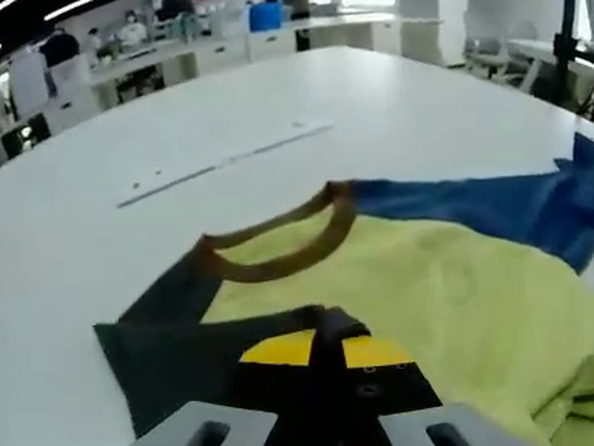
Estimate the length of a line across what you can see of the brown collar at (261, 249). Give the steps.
Real size ~ 12.4 cm
Edge pixels: (208, 272), (355, 210)
Apparent size = sqrt((355 - 208)**2 + (272 - 210)**2) = 160 px
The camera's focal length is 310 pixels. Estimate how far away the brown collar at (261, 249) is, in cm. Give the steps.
Distance = focal length * real size / apparent size = 310 * 12.4 / 160 = 24.0 cm
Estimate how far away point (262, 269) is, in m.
0.208
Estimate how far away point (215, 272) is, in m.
0.207
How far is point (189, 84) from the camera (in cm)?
72.4
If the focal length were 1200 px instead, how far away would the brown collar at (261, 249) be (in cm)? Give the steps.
Distance = focal length * real size / apparent size = 1200 * 12.4 / 160 = 93.0 cm
